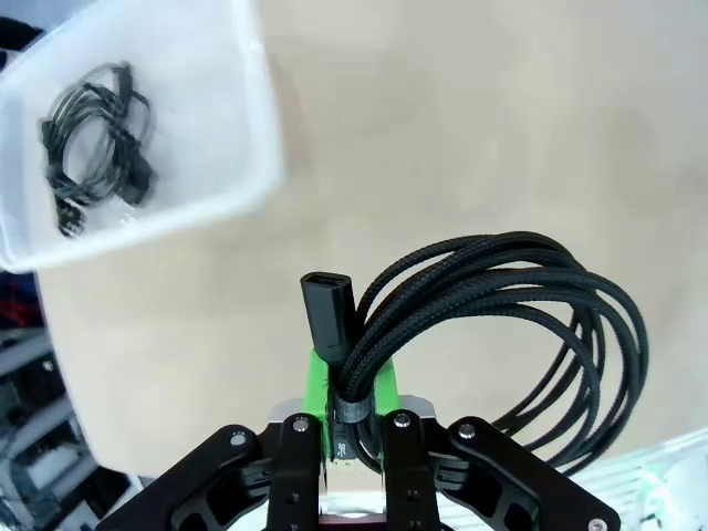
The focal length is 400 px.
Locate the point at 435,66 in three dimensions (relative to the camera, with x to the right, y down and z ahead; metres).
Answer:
(0.078, -0.192, 0.334)

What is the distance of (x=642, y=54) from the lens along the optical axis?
11.78 inches

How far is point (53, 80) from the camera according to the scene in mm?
314

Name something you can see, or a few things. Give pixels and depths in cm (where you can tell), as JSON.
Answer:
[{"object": "bench", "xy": [443, 112], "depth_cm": 34.2}, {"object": "held coil", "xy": [519, 322]}, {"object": "bin", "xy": [220, 132], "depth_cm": 35.9}]

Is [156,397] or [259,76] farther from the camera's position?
[156,397]

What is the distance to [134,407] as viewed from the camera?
1.462 ft

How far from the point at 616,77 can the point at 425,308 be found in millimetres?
375

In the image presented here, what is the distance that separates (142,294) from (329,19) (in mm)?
354

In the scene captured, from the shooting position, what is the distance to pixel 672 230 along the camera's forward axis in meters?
0.332

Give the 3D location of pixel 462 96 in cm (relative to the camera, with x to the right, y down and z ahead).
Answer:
(10.3, -16.3, 33.6)

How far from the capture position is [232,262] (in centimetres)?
39.2

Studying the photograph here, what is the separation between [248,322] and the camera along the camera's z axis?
40.3cm

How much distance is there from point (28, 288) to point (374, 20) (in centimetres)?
171.5

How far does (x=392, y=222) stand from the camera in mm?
367

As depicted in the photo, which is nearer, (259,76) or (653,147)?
(259,76)

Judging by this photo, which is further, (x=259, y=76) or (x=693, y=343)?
(x=693, y=343)

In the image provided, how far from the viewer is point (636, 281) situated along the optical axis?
348 mm

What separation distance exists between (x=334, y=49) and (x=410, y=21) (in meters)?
0.079
